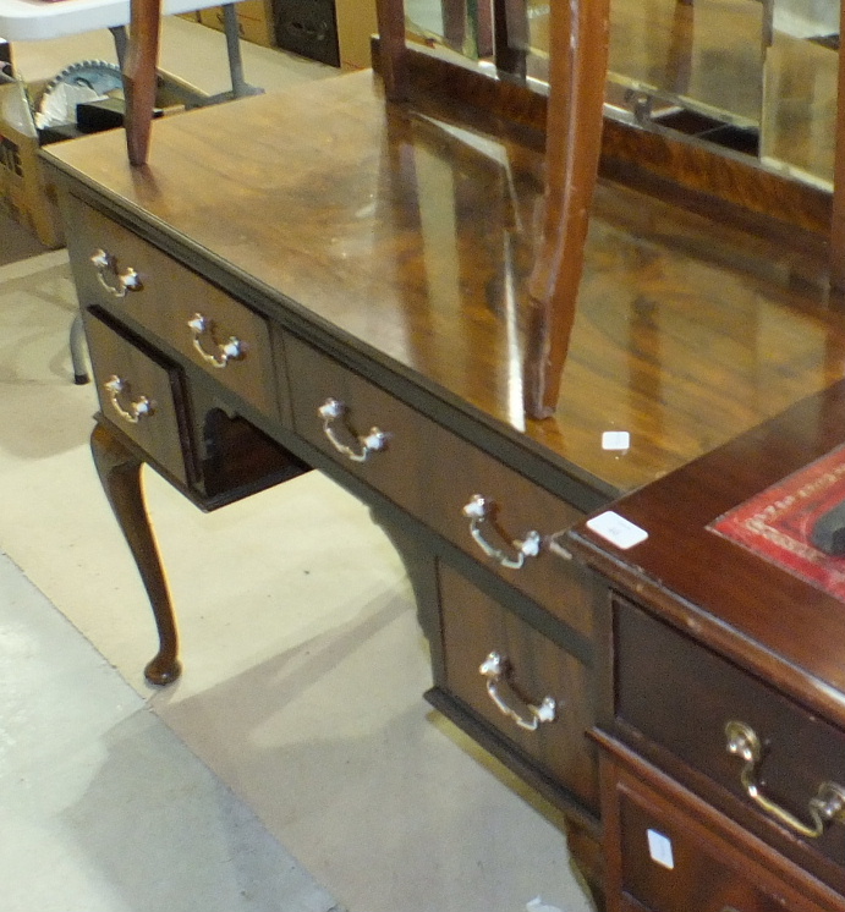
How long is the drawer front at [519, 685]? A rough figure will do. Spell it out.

One foot

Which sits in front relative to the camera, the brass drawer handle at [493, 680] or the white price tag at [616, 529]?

The white price tag

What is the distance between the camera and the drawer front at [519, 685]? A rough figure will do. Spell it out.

Six feet

